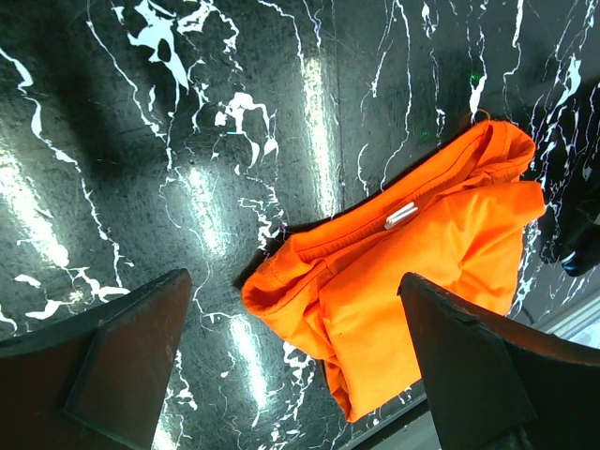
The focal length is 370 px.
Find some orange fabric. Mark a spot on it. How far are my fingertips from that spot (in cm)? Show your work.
Where the fingertips would meet: at (296, 276), depth ≈ 14.9 cm
Orange fabric: at (325, 290), depth ≈ 24.7 cm
Forward = object depth − fingertip depth = 24.7 − 14.9 = 9.8 cm
Right of the fingertips ≈ 1.8 cm
Down from the fingertips ≈ 2.2 cm
Straight-line distance = √(forward² + right² + down²) = √(9.8² + 1.8² + 2.2²) = 10.2 cm
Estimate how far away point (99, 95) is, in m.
0.167
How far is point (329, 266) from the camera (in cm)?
25.2
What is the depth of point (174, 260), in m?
0.220
